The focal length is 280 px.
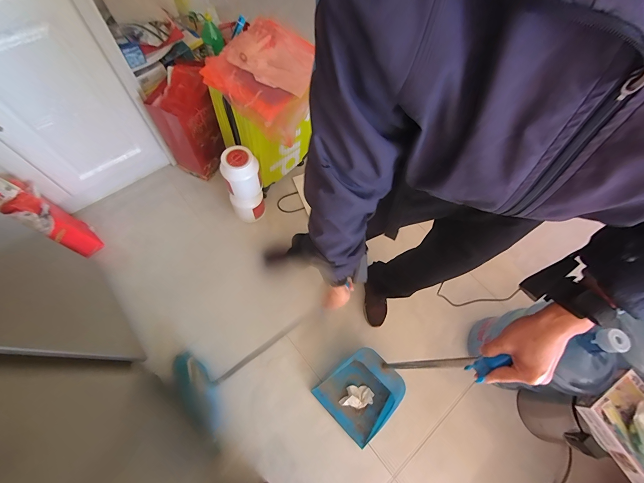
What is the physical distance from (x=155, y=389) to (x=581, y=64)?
113.0 centimetres

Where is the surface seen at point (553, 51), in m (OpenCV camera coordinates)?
(0.133, -0.110, 0.165)

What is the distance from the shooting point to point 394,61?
0.612 ft

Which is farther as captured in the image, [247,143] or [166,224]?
[166,224]

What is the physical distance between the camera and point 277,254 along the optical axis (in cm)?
126.2

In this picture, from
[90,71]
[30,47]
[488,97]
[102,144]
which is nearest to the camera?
[488,97]

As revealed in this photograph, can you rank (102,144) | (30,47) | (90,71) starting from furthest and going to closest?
(102,144) > (90,71) > (30,47)

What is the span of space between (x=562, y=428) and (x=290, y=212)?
48.44 inches

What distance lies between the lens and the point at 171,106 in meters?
1.07

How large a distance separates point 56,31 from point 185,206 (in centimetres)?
64.9

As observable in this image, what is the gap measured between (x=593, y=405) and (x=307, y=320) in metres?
0.86

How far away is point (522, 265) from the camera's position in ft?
3.96

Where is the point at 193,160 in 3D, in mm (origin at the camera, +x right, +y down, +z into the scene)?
(-565, -357, 1249)

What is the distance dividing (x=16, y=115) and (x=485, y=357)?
4.577 ft

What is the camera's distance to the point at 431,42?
0.17 meters

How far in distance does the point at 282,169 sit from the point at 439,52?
1117 millimetres

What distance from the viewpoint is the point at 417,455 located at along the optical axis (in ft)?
3.22

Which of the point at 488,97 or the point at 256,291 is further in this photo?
the point at 256,291

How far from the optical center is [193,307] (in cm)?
113.3

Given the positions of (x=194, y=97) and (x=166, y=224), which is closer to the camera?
(x=194, y=97)

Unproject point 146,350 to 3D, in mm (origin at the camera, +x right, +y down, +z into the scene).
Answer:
(-640, 394, 1031)

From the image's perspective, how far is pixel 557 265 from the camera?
385 mm

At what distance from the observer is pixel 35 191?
1011 millimetres
